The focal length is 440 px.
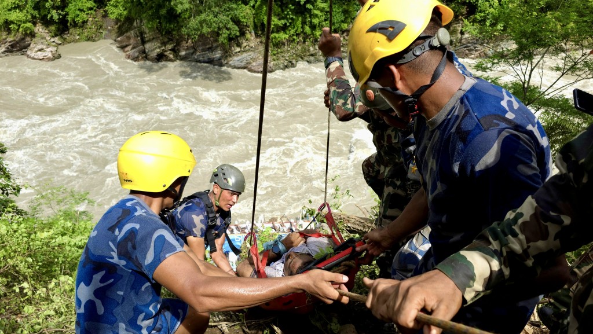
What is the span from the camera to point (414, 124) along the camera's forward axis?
252 cm

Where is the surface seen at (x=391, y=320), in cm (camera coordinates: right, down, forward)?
(34, 54, 156)

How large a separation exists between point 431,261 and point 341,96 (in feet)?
6.62

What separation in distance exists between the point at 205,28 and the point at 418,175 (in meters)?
18.5

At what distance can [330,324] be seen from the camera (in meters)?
3.92

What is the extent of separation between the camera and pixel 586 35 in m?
10.3

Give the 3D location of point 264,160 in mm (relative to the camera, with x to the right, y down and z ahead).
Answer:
(-1065, -211, 14664)

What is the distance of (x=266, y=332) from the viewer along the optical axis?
3951 millimetres

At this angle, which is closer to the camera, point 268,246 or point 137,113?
point 268,246

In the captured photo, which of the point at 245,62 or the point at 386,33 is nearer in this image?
the point at 386,33

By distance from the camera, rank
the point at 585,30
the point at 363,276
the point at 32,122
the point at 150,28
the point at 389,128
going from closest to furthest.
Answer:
the point at 389,128 → the point at 363,276 → the point at 585,30 → the point at 32,122 → the point at 150,28

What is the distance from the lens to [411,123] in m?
2.92

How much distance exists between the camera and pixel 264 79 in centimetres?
293

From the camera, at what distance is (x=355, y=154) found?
48.5 feet

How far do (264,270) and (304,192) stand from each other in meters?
8.55

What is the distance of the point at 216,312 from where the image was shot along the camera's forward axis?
4160 mm

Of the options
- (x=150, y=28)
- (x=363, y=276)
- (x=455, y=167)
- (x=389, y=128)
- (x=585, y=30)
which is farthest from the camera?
(x=150, y=28)

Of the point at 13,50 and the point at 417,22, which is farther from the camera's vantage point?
the point at 13,50

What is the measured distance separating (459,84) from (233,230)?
5722 millimetres

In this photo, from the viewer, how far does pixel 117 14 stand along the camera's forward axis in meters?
22.9

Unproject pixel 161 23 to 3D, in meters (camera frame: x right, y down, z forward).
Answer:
(-6.52, -6.93, 21.34)

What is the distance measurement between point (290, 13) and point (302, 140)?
9293mm

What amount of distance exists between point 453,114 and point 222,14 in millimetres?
19892
